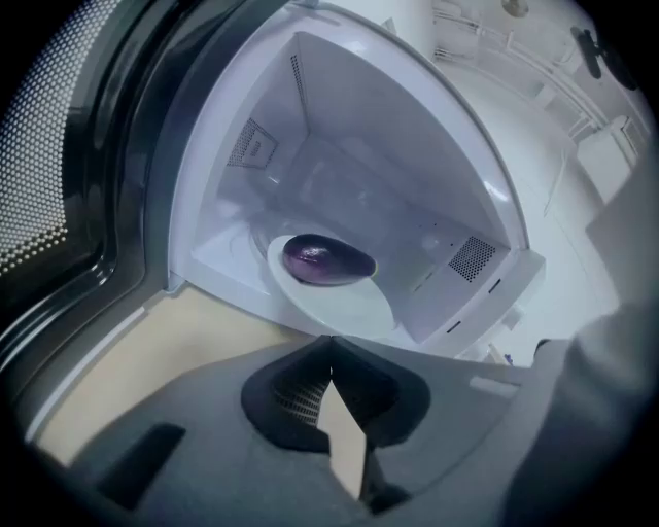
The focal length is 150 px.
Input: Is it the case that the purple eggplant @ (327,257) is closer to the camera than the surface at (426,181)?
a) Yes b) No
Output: a
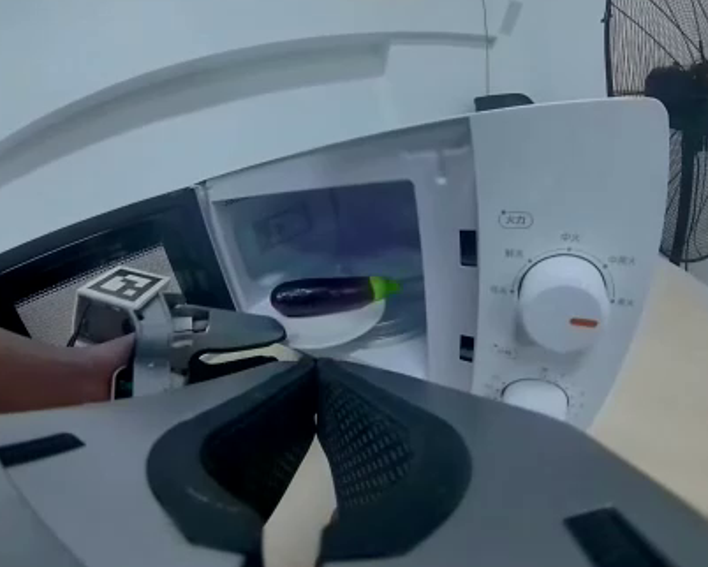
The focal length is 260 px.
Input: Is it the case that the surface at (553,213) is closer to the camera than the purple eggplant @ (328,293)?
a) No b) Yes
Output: b
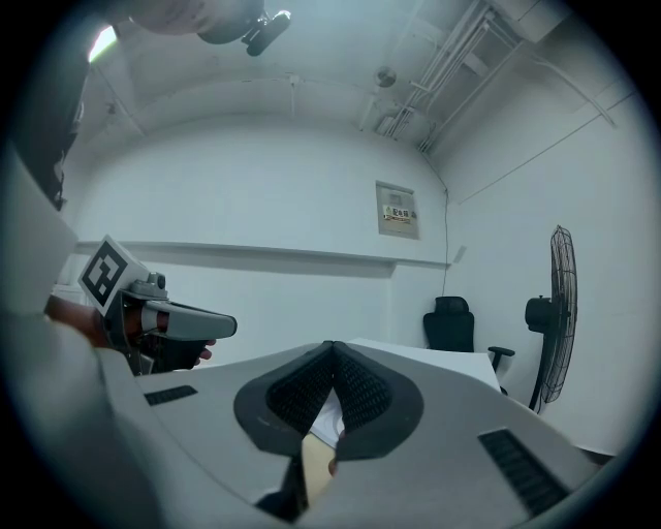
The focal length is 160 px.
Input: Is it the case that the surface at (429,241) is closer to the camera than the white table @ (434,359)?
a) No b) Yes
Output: a
